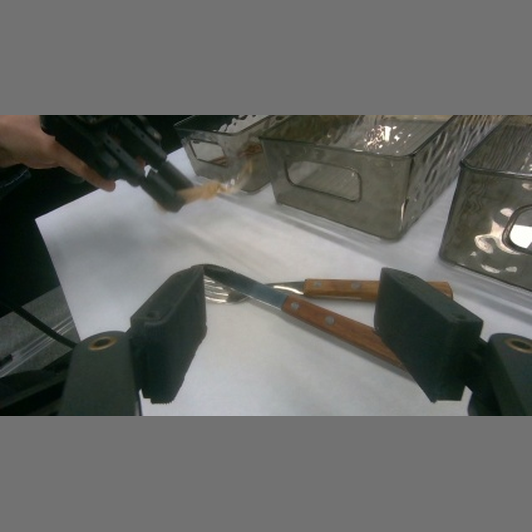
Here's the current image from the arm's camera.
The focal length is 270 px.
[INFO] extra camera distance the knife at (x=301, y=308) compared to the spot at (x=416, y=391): 0.042 m
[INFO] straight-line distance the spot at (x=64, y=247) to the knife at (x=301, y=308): 0.341 m
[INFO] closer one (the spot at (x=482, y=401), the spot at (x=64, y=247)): the spot at (x=482, y=401)
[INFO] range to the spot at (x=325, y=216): 0.272 m
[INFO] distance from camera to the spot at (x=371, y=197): 0.217 m
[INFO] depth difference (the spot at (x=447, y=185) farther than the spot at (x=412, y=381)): 0.107 m
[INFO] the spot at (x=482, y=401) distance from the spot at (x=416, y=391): 0.100 m
